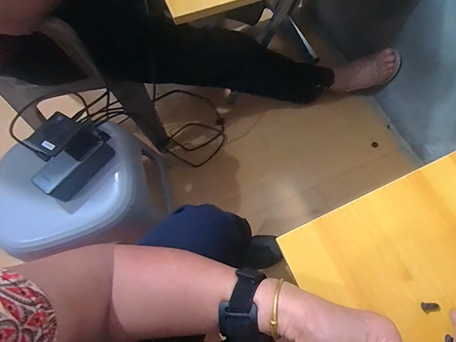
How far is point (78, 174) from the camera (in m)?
0.498
